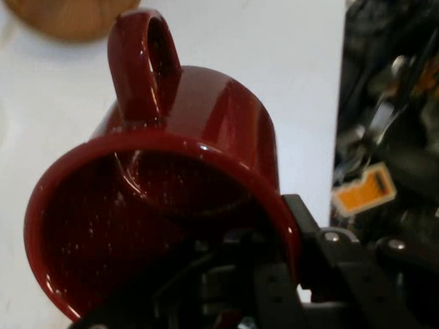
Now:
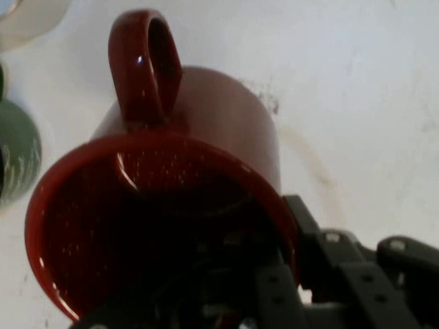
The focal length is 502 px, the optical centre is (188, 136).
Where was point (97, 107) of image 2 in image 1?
[23, 212]
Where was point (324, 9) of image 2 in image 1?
hidden
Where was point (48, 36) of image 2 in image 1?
out of view
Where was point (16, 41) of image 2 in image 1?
out of view
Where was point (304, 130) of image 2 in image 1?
hidden
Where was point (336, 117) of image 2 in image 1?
hidden
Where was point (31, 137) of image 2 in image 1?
out of view
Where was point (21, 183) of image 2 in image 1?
out of view
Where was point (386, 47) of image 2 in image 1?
hidden
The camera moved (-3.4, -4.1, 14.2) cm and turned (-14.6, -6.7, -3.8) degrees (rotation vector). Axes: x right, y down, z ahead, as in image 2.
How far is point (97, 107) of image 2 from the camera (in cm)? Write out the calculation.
In image 1: (23, 212)
Lens distortion: small
Corrected for the turn = (23, 212) rotated by (14.6, 6.7, 3.8) degrees = (86, 74)
Disparity in y = 74 − 107 = -33 px
Pixels from centre = 74 − 136 = -62 px
Depth = (focal length × move down − pixels from centre × move ahead) ÷ disparity = (502 × (-4.1) − (-62) × 14.2) ÷ (-33) = (-2058.2 − (-880.4)) ÷ (-33) = -1177.8 ÷ (-33) = 35.7 cm
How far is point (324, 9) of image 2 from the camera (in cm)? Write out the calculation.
In image 1: hidden, so can't triangulate
Depth ≈ 33.4 cm
